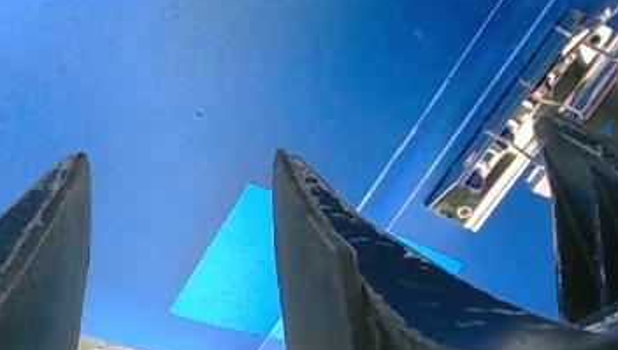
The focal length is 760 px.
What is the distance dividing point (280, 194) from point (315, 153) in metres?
0.180

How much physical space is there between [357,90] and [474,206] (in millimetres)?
79

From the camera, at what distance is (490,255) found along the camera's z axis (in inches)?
14.19

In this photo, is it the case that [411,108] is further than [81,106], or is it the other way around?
[411,108]

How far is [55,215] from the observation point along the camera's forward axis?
0.106m

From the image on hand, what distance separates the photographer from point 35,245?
9.5cm

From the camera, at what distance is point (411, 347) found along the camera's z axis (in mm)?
65

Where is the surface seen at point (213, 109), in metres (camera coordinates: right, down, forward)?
(-0.038, -0.025, 0.295)

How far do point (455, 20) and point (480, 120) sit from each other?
4.7cm

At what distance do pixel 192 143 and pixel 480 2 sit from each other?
0.123 metres

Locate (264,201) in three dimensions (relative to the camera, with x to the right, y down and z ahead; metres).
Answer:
(-0.020, 0.010, 0.322)

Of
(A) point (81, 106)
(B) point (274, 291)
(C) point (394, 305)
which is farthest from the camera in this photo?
(B) point (274, 291)

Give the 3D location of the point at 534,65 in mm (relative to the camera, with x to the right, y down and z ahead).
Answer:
(88, -44, 313)

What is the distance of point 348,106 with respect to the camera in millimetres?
306

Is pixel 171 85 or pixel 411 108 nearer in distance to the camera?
pixel 171 85

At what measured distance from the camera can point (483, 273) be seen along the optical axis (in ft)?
1.197

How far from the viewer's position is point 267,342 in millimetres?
362

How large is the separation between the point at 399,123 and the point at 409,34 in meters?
0.038

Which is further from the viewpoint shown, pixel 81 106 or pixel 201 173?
pixel 201 173

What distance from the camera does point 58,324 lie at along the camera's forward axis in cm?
10.5

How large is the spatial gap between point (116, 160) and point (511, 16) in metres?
0.163

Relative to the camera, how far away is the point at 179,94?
0.945 feet

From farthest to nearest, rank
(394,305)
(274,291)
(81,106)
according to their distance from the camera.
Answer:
(274,291), (81,106), (394,305)
